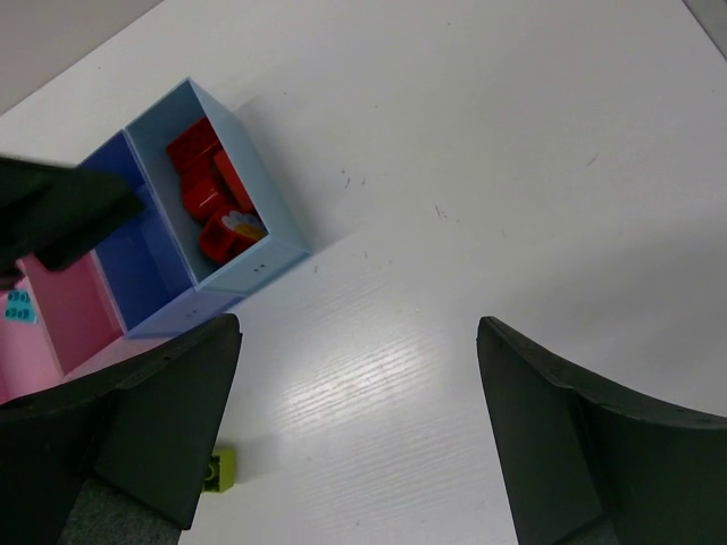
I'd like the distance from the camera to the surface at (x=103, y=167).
roughly 15.9in
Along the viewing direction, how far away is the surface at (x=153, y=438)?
roughly 3.7in
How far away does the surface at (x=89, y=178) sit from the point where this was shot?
roughly 9.8in
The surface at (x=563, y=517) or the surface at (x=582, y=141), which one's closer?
the surface at (x=563, y=517)
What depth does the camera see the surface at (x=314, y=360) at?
roughly 15.0in
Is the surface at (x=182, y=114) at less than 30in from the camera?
yes
